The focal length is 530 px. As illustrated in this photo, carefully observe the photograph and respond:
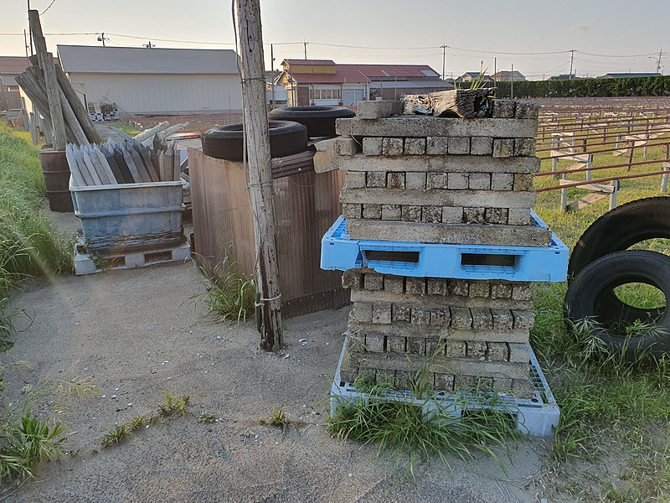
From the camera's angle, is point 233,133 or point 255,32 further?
point 233,133

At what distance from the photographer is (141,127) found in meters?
27.2

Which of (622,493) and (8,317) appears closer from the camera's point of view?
(622,493)

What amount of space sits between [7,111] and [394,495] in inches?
2010

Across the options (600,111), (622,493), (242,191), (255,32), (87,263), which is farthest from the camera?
(600,111)

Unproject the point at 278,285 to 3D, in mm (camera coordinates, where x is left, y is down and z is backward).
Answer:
(468, 281, -4371)

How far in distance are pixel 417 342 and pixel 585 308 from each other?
1623 mm

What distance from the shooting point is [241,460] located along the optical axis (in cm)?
306

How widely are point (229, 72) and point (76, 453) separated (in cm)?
4472

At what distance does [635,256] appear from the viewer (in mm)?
3953

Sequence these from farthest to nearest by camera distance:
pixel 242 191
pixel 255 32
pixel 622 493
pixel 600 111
pixel 600 111 → pixel 242 191 → pixel 255 32 → pixel 622 493

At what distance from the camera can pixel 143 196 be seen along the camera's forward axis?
22.2 feet

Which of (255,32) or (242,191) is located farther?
(242,191)

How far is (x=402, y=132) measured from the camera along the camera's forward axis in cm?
303

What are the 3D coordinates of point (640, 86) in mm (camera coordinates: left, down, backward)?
(-22823, -12304, -39469)

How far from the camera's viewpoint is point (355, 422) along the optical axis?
10.5ft

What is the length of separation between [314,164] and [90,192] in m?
3.28

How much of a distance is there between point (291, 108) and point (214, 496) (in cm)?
508

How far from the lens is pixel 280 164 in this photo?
4.72 m

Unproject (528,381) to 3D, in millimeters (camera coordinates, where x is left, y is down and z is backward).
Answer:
(-1191, 795, -3244)

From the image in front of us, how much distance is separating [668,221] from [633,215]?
28 centimetres

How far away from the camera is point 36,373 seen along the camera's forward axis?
412 cm

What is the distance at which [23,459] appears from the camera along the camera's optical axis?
9.67ft
